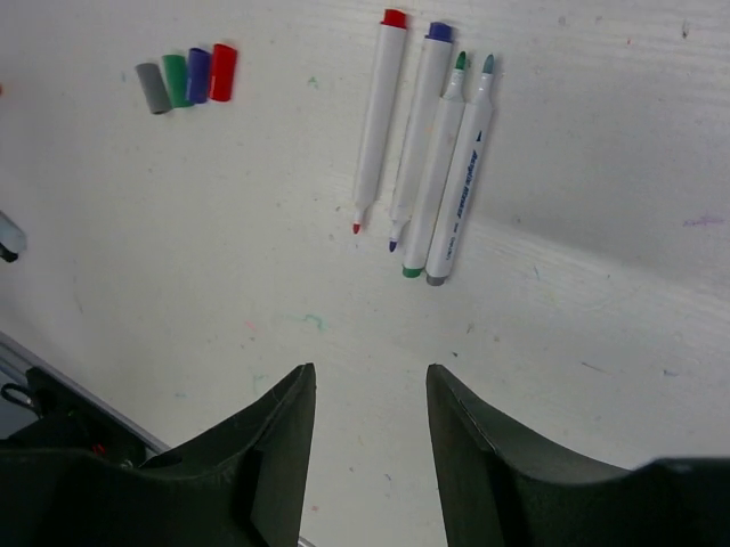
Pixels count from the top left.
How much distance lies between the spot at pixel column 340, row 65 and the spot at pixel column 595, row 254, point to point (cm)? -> 15.7
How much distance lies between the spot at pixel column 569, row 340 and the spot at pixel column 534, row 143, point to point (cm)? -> 9.8
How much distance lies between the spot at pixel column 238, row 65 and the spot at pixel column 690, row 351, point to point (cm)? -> 27.7
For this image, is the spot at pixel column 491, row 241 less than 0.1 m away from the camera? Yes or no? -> no
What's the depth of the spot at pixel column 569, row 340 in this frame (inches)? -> 8.8
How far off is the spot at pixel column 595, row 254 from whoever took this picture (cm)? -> 20.3
